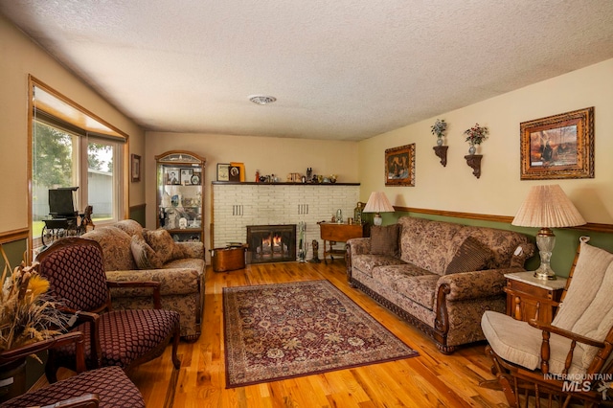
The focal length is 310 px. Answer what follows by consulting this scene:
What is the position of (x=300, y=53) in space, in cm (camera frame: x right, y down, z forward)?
(-5, -111, 227)

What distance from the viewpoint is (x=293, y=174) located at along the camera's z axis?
6023 mm

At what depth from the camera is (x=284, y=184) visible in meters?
5.99

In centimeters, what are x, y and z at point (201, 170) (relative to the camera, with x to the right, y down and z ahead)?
(-186, -59, 545)

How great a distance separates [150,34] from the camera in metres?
2.01

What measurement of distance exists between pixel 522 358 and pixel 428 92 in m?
2.47

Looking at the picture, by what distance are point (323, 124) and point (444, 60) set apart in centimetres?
245

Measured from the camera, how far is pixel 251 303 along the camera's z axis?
374 centimetres

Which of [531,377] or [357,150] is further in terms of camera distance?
[357,150]

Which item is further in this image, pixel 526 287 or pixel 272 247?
pixel 272 247

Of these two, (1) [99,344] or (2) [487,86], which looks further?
(2) [487,86]

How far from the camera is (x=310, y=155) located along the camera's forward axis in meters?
6.22

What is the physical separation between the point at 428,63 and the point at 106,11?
2.22 metres

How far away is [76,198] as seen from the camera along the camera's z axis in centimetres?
343

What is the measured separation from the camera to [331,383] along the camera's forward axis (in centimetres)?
220

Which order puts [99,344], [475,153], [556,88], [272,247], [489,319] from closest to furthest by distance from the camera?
[99,344], [489,319], [556,88], [475,153], [272,247]

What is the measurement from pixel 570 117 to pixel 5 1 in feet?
13.1

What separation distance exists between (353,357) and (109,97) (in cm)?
365

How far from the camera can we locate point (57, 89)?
2.47m

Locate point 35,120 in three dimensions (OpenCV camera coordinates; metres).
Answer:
(-2.44, -0.76, 2.77)

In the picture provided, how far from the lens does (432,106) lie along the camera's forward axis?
12.2 feet

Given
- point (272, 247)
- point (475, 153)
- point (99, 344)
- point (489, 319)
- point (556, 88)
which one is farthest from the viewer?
point (272, 247)

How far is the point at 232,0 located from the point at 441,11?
1.15 m
